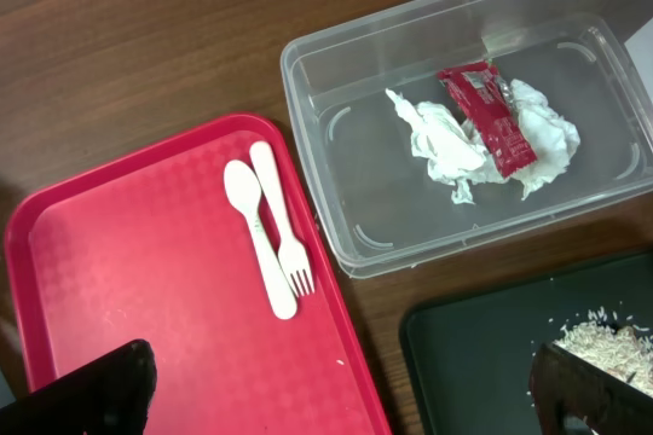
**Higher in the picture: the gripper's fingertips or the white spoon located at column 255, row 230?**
the white spoon located at column 255, row 230

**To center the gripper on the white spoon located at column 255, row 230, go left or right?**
left

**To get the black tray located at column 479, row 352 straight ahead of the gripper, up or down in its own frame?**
down

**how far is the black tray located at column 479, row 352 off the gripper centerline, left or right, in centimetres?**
right by 11.8cm

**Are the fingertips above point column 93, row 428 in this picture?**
yes

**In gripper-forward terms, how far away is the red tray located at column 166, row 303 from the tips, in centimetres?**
23.4cm

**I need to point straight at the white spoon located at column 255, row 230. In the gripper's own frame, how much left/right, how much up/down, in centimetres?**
left by 8.3cm; down by 9.4cm

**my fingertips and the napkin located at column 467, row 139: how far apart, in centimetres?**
29.2cm

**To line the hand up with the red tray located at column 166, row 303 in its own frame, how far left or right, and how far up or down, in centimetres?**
left by 17.1cm; down by 16.2cm

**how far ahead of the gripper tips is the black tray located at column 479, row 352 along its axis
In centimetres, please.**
19.0cm

